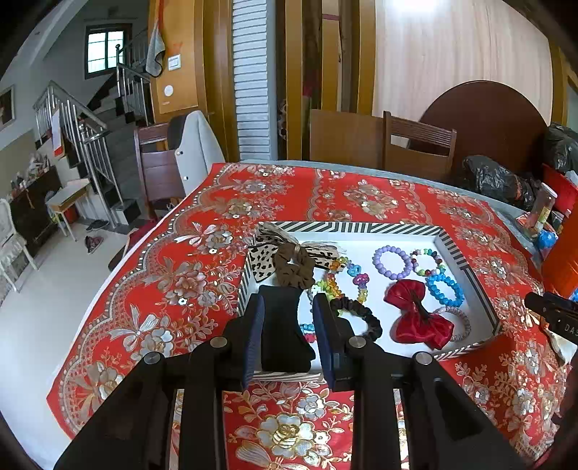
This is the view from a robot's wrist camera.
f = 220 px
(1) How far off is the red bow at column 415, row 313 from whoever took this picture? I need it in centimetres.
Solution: About 22.7 cm.
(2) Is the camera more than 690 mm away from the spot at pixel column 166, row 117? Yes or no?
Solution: Yes.
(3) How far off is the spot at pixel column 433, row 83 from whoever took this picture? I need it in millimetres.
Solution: About 756 mm.
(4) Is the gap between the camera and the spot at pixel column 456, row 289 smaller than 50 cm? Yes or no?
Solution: Yes.
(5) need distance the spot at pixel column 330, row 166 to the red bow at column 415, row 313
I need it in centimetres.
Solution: About 52.1 cm.
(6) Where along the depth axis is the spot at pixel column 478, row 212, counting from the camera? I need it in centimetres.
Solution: About 46.1 cm.
